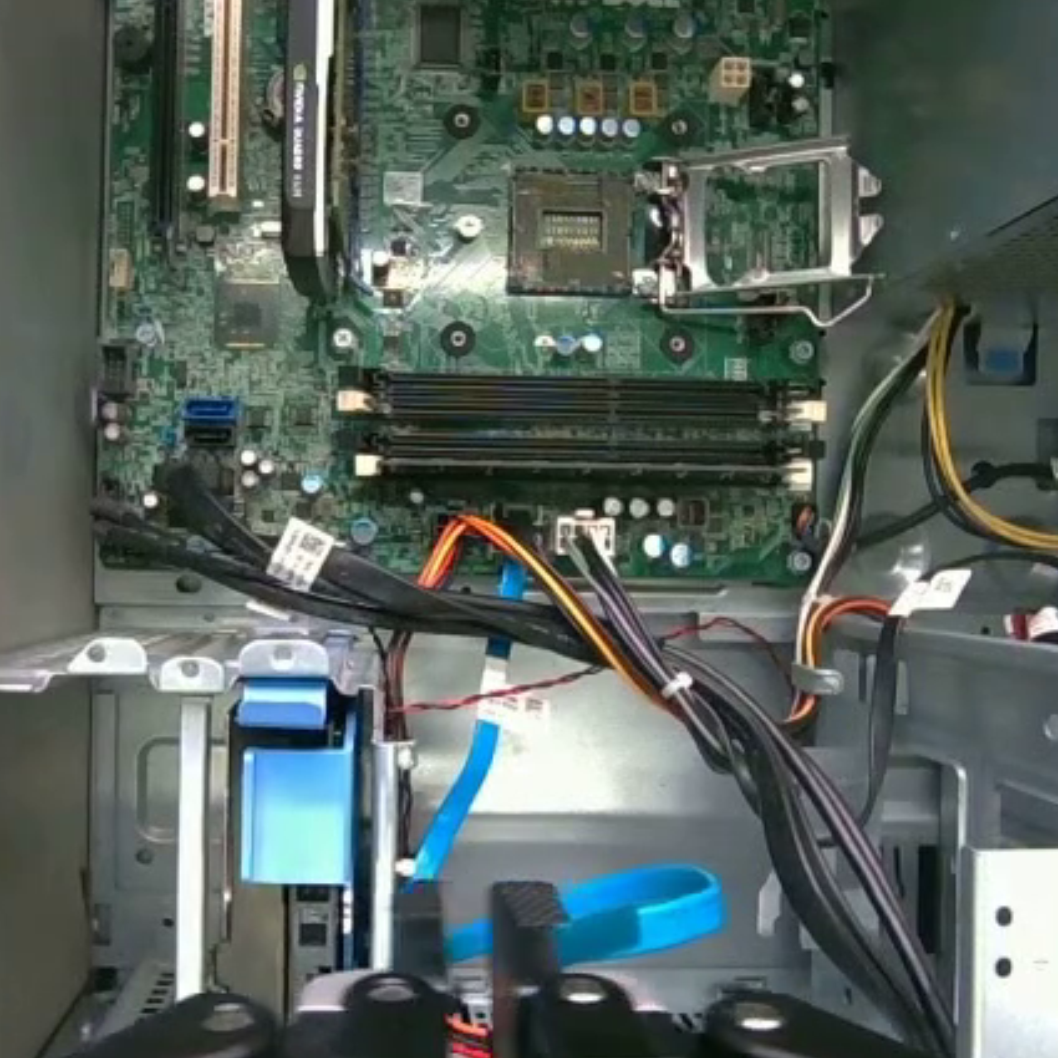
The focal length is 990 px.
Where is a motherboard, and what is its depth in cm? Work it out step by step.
Location: (389, 217)
Edge pixels: (105, 248), (807, 261)
Span in pixels = sqrt((807 - 105)^2 + (261 - 248)^2) = 702 px
Physical span: about 24.1 cm
Depth = focal length * physical span / span in pixels = 990 * 24.1 / 702 = 34.0 cm
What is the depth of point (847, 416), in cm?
34.9
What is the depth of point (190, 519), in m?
0.284
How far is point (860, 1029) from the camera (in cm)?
10.5
